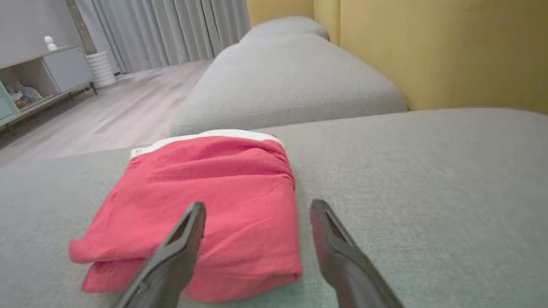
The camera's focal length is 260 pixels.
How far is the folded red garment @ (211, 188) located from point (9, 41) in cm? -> approx. 323 centimetres
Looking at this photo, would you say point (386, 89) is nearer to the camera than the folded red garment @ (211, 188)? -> no
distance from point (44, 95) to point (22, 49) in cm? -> approx. 50 centimetres
